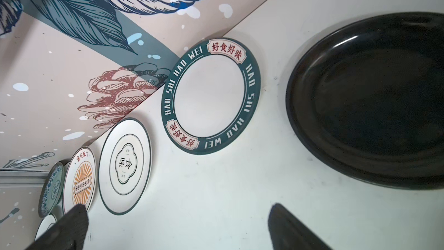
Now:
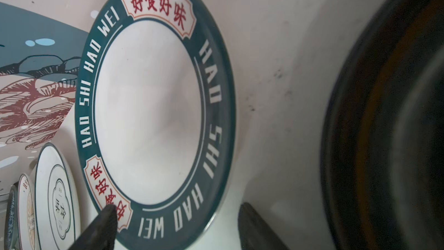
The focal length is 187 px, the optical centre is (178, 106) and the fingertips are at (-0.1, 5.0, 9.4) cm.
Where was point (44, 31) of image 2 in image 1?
[160, 51]
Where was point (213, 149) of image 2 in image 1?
[249, 102]
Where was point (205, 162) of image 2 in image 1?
[245, 108]
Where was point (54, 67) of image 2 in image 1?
[150, 71]
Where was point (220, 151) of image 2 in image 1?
[253, 102]
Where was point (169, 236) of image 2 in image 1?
[225, 141]
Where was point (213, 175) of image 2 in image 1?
[249, 110]
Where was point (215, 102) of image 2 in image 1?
[252, 85]
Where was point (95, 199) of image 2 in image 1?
[174, 139]
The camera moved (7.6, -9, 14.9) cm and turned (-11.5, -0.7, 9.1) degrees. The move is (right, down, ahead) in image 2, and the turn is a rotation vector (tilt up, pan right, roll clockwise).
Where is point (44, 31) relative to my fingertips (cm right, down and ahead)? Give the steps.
Match in image 1: (160, 51)
Lens distortion: small
With the camera's turn undone = (160, 51) rotated by (11.5, 0.7, -9.1) degrees = (149, 11)
Disparity in x = 149 − 44 = 105 px
Pixels from centre = 149 − 178 = -29 px
Depth = (focal length × move right − pixels from centre × move ahead) / disparity = (187 × 7.6 − (-29) × 14.9) / 105 = (1421.2 − (-432.1)) / 105 = 1853.3 / 105 = 17.7 cm
Right of the camera ≈ -12.8 cm
Down from the camera ≈ -6.7 cm
Offset = (right, down, depth) − fingertips = (-12.8, -6.7, 17.7) − (-0.1, 5.0, 9.4) = (-12.7, -11.7, 8.3) cm
Between the fingers? no
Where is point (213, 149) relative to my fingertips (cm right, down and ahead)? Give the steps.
Match in image 1: (249, 102)
Lens distortion: small
With the camera's turn undone = (249, 102) rotated by (11.5, 0.7, -9.1) degrees = (249, 52)
Disparity in y = 52 − 149 = -97 px
Pixels from centre = 52 − 106 = -54 px
Depth = (focal length × move down − pixels from centre × move ahead) / disparity = (187 × (-9) − (-54) × 14.9) / (-97) = (-1683 − (-804.6)) / (-97) = -878.4 / (-97) = 9.1 cm
Right of the camera = (x − centre x) × depth / focal length = (213 − 178) × 9.1 / 187 = 1.7 cm
Down from the camera = (y − centre y) × depth / focal length = (149 − 106) × 9.1 / 187 = 2.1 cm
Offset = (right, down, depth) − fingertips = (1.7, 2.1, 9.1) − (-0.1, 5.0, 9.4) = (1.8, -2.9, -0.3) cm
Between the fingers? no
